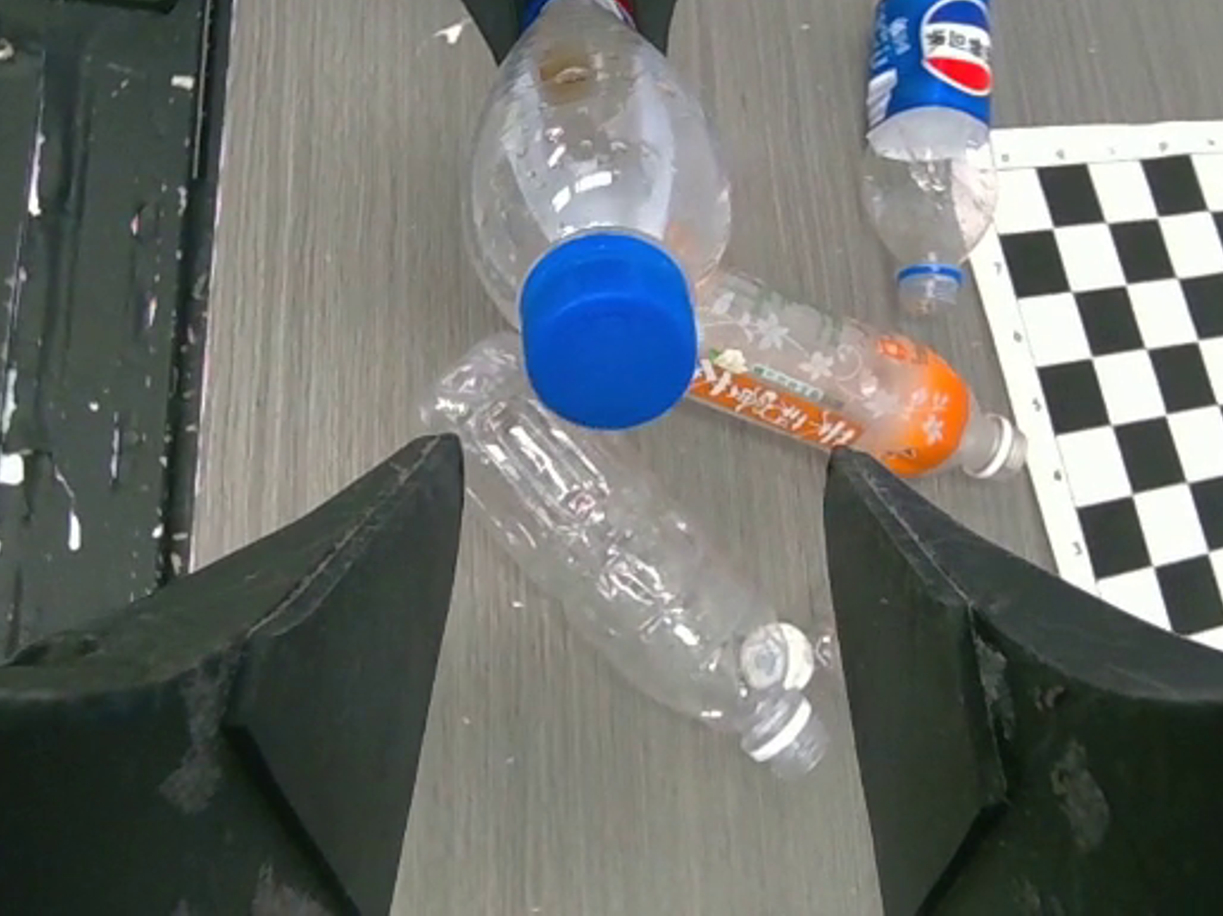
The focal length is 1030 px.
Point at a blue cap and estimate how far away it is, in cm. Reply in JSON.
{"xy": [605, 296], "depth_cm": 17.1}
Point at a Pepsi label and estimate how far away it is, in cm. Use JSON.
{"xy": [929, 41], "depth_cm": 50.4}
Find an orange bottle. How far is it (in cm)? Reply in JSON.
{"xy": [824, 379], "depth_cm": 43.0}
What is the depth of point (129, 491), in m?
0.40
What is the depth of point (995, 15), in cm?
59.3
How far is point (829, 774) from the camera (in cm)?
44.4
